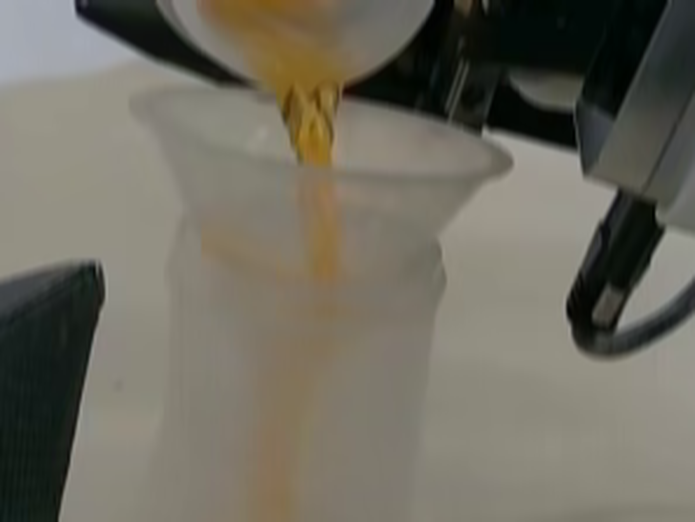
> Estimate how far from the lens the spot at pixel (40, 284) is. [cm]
8.9
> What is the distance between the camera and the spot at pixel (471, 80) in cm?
17.0
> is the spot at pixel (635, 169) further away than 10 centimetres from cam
yes
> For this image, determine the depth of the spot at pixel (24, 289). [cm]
8.7
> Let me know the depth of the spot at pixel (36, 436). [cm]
8.1
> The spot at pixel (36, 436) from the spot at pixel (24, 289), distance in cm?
1.4
